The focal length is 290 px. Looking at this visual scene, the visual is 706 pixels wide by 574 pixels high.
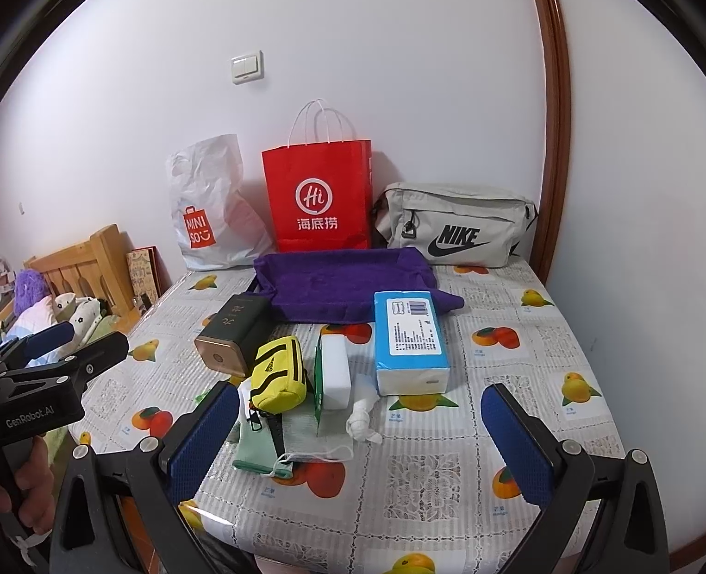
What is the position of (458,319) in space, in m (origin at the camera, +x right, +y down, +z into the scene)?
(0.183, 0.055, 0.468)

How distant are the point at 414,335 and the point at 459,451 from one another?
158 millimetres

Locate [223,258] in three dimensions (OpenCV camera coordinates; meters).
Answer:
(-0.316, -0.073, 0.642)

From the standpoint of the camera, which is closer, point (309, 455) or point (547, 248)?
point (309, 455)

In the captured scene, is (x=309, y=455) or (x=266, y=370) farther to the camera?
(x=266, y=370)

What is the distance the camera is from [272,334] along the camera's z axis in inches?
18.32

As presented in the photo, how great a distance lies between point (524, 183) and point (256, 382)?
786 millimetres

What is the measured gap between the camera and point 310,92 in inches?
23.30

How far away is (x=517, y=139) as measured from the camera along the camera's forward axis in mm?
587

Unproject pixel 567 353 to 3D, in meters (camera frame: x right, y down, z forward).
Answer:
(0.359, 0.107, 0.367)

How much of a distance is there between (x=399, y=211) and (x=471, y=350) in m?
0.36

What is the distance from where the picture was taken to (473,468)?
0.796 ft

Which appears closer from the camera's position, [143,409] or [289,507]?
[289,507]

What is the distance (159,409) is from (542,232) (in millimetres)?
964

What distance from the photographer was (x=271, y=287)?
57.2cm

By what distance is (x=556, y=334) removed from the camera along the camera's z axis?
1.339 feet

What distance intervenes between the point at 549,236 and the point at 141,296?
1269 mm

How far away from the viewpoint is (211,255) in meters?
0.64

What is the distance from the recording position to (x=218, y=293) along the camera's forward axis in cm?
58.7

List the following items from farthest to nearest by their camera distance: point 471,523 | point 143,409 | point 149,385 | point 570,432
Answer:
point 149,385, point 143,409, point 570,432, point 471,523

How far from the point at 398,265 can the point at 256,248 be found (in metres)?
0.34

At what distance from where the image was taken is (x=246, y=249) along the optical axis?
0.65 metres

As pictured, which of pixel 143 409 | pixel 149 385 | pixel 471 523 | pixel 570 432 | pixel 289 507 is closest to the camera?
pixel 471 523
